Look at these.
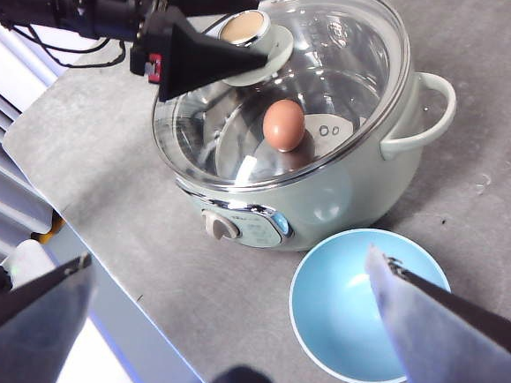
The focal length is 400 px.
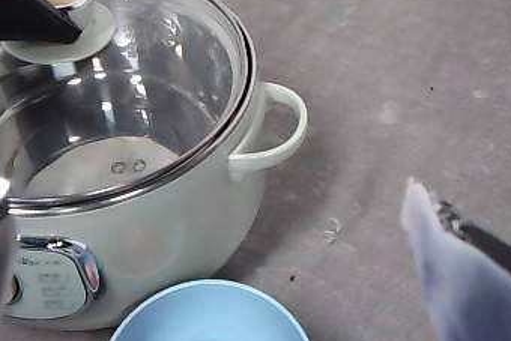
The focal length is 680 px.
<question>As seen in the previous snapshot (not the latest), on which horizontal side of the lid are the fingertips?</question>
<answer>left</answer>
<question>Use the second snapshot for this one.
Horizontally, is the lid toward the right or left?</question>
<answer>left</answer>
